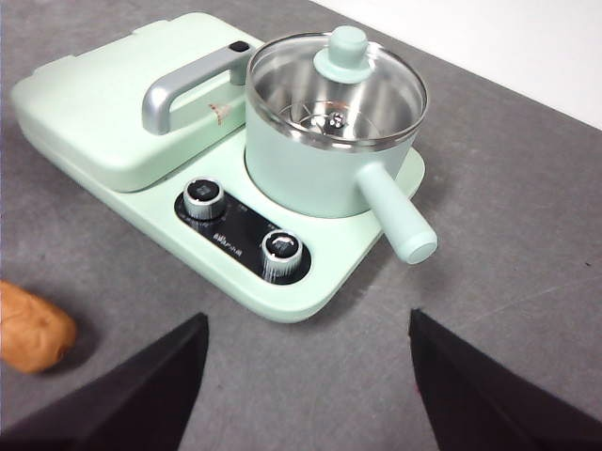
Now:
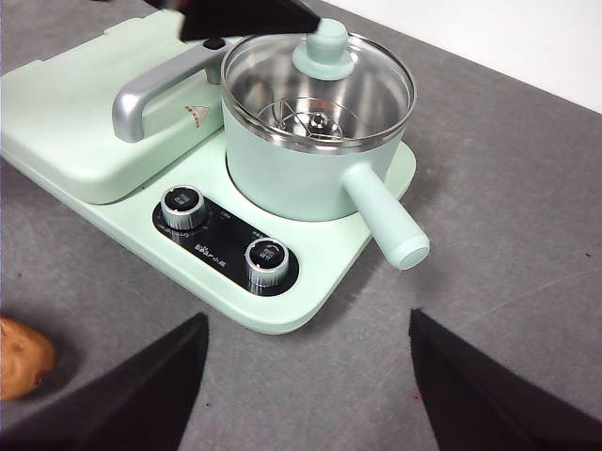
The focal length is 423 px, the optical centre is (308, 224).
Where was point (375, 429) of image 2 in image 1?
[378, 418]
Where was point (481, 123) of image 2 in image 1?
[488, 135]
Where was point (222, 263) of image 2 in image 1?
[239, 252]
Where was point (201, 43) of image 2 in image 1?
[227, 45]
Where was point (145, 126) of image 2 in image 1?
[171, 120]
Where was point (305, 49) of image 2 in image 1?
[326, 54]
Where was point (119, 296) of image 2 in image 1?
[138, 281]
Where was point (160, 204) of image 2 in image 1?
[182, 194]
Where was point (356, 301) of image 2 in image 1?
[363, 297]
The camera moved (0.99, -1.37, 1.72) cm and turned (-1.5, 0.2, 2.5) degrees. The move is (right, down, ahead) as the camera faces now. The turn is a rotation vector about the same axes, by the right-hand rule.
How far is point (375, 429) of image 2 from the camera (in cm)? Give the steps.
Match in image 1: (378, 418)
Lens distortion: small
Corrected for the turn = (378, 418) rotated by (1.5, -0.2, -2.5) degrees = (384, 401)
Shift in y = 401 - 429 = -28 px
Pixels from centre = 401 - 224 = 177 px
Depth = (focal length * move down - pixels from centre * move ahead) / shift = (423 * (-1.37) - 177 * 1.72) / (-28) = (-579.51 - 304.44) / (-28) = -883.95 / (-28) = 31.6 cm
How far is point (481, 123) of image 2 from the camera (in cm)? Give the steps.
Match in image 1: (488, 135)
Lens distortion: small
Corrected for the turn = (488, 135) rotated by (1.5, -0.2, -2.5) degrees = (483, 116)
Shift in y = 116 - 123 = -7 px, too small to triangulate
Depth ~ 57.7 cm
